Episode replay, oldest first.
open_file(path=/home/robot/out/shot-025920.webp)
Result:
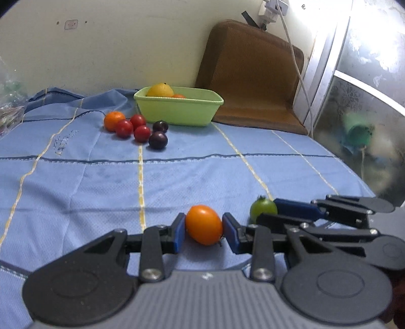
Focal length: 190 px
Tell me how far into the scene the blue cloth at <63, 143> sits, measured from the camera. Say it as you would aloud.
two hundred twenty-two millimetres
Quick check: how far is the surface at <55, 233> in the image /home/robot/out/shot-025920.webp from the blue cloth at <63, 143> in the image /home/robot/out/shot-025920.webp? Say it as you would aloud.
one hundred sixty-seven millimetres
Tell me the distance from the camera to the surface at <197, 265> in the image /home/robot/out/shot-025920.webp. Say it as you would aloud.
one hundred forty-one millimetres
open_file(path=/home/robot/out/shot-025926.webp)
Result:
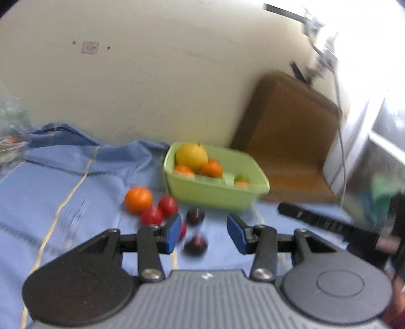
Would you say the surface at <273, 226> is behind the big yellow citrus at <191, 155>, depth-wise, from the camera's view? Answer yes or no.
no
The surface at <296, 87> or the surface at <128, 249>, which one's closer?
the surface at <128, 249>
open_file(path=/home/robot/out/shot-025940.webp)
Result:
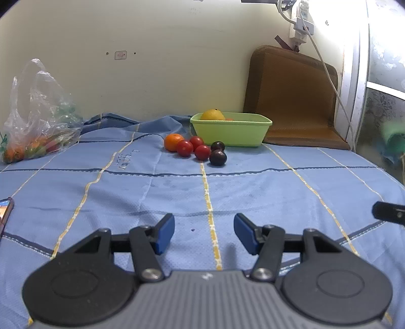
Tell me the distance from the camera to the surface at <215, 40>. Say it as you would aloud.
four hundred six millimetres
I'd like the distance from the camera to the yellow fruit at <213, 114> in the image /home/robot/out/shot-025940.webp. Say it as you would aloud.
four hundred forty-six millimetres
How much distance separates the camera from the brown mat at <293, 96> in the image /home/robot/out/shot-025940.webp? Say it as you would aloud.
four hundred ninety-six millimetres
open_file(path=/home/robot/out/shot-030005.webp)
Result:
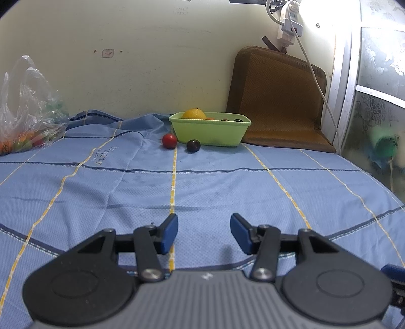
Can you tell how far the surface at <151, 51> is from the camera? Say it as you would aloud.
four hundred one millimetres
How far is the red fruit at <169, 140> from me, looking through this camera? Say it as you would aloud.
three hundred forty-two millimetres
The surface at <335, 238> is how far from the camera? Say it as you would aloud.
one hundred seventy-five millimetres
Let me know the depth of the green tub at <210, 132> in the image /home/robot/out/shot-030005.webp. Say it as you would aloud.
three hundred sixty-seven millimetres
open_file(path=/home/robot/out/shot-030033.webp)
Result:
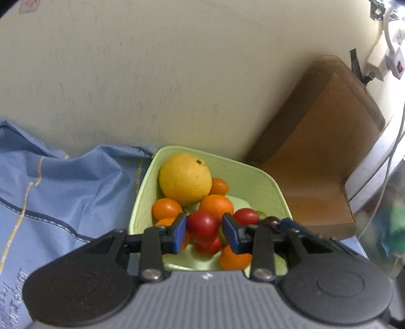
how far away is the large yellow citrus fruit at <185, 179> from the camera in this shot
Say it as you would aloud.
two hundred three millimetres
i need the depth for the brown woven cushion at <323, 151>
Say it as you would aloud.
two hundred ninety-five millimetres
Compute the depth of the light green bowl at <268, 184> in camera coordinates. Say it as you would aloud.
two hundred sixty-one millimetres
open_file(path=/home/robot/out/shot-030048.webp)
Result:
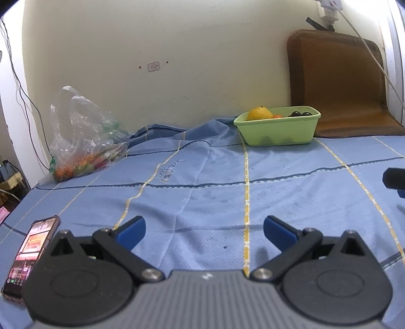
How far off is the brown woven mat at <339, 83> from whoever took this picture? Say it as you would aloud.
three hundred seventy-three millimetres
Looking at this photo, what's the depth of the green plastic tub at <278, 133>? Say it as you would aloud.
three hundred nineteen millimetres
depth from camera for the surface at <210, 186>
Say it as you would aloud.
two hundred fifty-one millimetres
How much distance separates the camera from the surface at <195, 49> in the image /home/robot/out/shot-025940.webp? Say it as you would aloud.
four hundred fourteen millimetres
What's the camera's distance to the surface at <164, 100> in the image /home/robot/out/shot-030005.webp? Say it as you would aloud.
four hundred seventy-six millimetres
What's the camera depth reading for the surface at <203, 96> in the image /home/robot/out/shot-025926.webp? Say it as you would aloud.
three hundred sixty-three millimetres
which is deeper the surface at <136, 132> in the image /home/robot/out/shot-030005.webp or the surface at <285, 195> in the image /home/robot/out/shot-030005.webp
the surface at <136, 132> in the image /home/robot/out/shot-030005.webp
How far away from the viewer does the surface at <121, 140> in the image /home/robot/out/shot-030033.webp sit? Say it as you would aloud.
two hundred twenty-six millimetres
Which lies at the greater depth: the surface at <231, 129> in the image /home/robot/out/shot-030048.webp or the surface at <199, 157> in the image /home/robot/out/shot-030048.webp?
the surface at <231, 129> in the image /home/robot/out/shot-030048.webp
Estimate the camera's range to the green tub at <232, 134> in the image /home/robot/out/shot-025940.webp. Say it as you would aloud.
three hundred sixty-six millimetres
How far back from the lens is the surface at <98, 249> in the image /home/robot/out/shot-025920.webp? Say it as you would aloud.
seventy-three millimetres
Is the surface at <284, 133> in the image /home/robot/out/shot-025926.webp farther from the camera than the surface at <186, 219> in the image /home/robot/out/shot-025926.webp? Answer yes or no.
yes
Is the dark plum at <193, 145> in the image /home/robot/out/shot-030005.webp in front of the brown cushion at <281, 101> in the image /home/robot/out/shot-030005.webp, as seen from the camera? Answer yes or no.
yes
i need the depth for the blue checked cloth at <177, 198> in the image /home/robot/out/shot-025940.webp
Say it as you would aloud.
two hundred seventeen millimetres
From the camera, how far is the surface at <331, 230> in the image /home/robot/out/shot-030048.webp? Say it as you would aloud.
one hundred forty-two millimetres
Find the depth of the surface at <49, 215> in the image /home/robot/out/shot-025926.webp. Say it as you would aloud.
one hundred seventy-three millimetres
